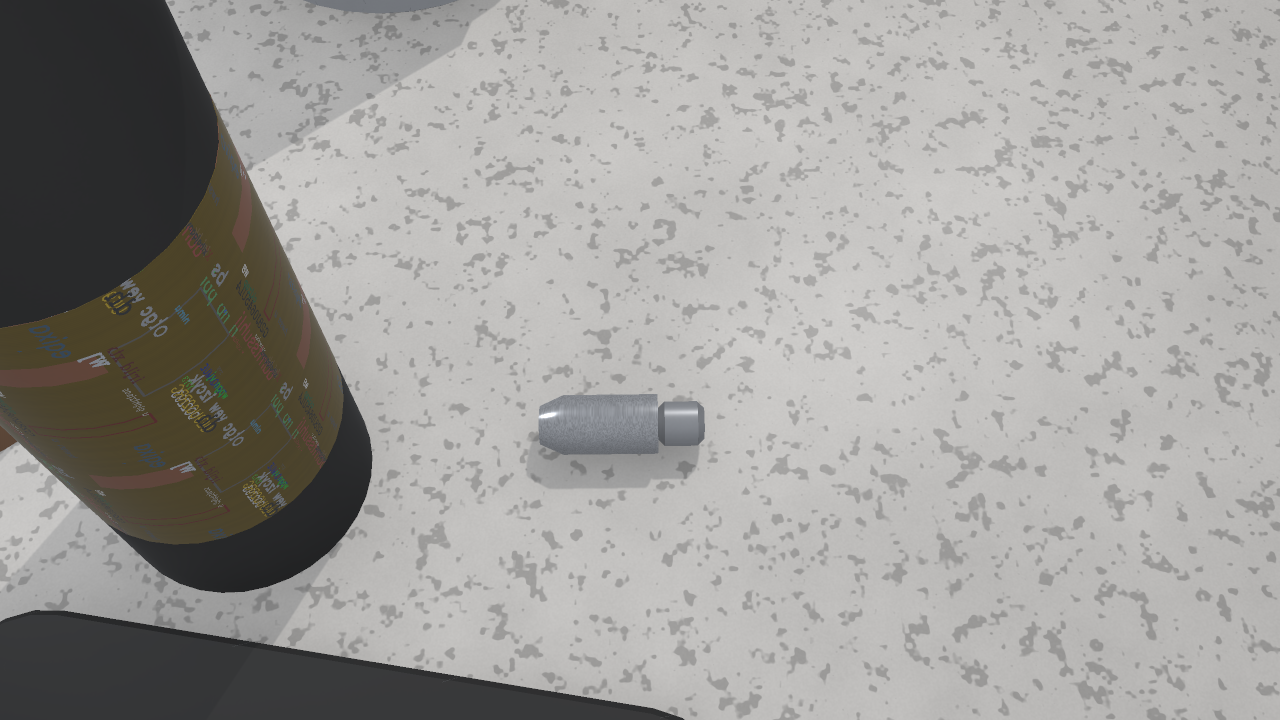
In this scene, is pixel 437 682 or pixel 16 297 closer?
pixel 16 297

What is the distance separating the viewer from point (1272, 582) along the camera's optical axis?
0.35m

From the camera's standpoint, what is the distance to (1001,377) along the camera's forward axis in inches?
15.05

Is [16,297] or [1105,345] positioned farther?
[1105,345]

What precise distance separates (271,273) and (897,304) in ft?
0.69

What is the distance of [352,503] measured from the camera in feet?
1.16

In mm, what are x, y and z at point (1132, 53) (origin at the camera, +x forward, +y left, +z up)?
(448, -183, 114)

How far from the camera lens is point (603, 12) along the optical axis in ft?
1.51

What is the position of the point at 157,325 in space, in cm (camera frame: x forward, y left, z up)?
(23.8, 9.5, 0.7)

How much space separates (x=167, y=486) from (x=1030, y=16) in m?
0.35

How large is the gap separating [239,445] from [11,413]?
0.05 metres

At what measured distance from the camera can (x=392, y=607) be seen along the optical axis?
34.7cm

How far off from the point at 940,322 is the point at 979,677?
0.12 meters

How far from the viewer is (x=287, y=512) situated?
32.3cm

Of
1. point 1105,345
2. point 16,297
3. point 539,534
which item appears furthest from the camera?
point 1105,345

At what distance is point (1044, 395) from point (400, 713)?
21.6cm

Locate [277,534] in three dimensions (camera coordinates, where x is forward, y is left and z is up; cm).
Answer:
(32.8, 9.9, -4.8)

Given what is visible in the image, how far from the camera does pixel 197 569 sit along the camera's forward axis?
1.091 ft

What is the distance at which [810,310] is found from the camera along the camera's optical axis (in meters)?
0.40

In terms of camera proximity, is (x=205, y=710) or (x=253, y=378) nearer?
(x=253, y=378)

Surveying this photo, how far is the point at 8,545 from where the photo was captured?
358 millimetres

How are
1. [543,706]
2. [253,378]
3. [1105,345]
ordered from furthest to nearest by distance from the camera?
[1105,345]
[543,706]
[253,378]

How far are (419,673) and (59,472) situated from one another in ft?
0.35
